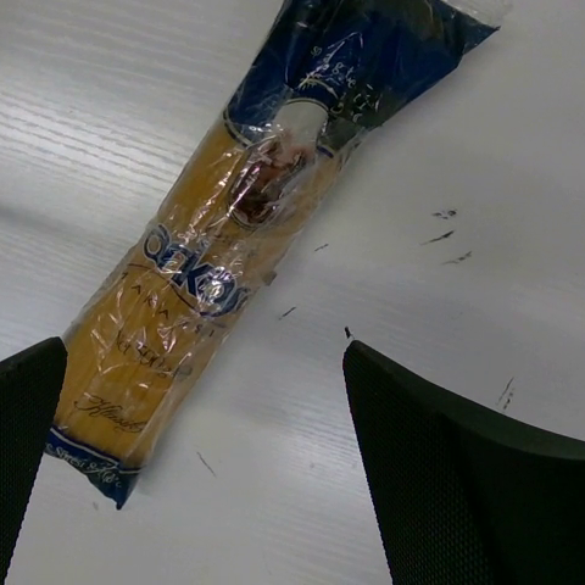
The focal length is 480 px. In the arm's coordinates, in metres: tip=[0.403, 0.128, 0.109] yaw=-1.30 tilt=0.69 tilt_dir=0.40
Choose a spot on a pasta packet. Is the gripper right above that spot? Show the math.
Pasta packet: at (339, 66)
Going straight down, the gripper lands at: (224, 305)
Gap right in the picture ~ 0.044 m
Gap up in the picture ~ 0.096 m
Picture right, in the arm's axes = (cos(yaw), sin(yaw)) = (cos(-1.30), sin(-1.30)) = (0.267, -0.964)
Picture up, in the arm's axes = (-sin(yaw), cos(yaw)) = (0.964, 0.267)
Move = gap right * picture right + gap up * picture up = 0.044 * (0.267, -0.964) + 0.096 * (0.964, 0.267) = (0.104, -0.017) m
Goal = tip + move = (0.403, 0.128) + (0.104, -0.017) = (0.507, 0.111) m
Distance to move = sqrt(0.104**2 + (-0.017)**2) = 0.105 m
Lined up (within 0.02 m)? 0.105 >= 0.02, so no
